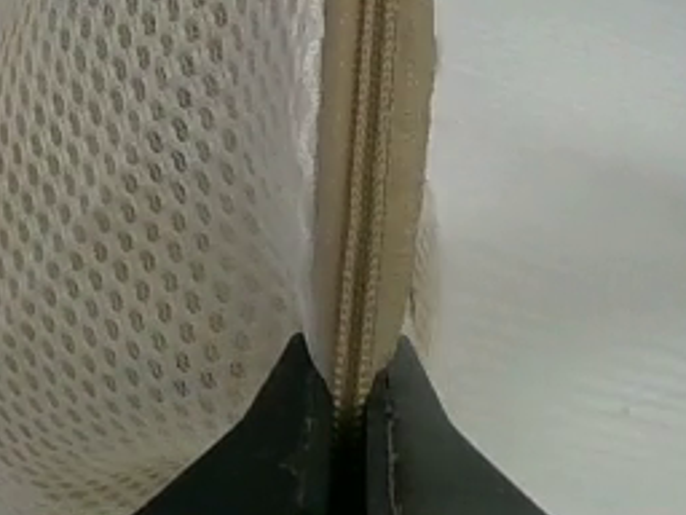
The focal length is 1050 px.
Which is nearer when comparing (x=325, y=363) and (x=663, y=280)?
(x=325, y=363)

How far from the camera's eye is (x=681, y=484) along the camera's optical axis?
31.4 centimetres

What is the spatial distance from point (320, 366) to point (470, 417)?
18.8 centimetres

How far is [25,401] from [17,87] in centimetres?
6.0

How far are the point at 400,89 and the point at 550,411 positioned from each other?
20.5cm

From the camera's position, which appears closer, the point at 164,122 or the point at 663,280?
the point at 164,122

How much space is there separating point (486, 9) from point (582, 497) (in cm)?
16.0

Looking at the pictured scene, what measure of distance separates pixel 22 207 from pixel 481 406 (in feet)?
0.55

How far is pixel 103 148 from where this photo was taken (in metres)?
0.17

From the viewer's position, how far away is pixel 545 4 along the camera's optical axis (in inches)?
13.86

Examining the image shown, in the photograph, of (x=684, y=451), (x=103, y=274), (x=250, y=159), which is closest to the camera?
(x=250, y=159)

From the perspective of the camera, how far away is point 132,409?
7.22 inches

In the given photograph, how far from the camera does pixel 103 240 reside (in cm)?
17.3

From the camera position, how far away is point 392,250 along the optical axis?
12.8 cm

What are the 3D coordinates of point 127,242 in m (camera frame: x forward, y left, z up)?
(0.171, 0.035, 0.002)

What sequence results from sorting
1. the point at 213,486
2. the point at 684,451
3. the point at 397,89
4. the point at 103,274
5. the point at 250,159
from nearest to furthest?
the point at 213,486
the point at 397,89
the point at 250,159
the point at 103,274
the point at 684,451

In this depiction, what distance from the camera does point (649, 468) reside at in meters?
0.31

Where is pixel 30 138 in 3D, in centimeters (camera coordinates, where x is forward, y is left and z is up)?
(17.7, 5.3, 2.0)

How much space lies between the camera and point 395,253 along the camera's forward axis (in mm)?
128

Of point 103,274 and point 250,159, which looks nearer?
point 250,159

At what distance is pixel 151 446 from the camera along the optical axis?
0.19 metres

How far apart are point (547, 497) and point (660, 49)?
0.515 feet

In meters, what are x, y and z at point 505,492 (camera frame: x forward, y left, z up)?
(0.090, -0.014, -0.020)
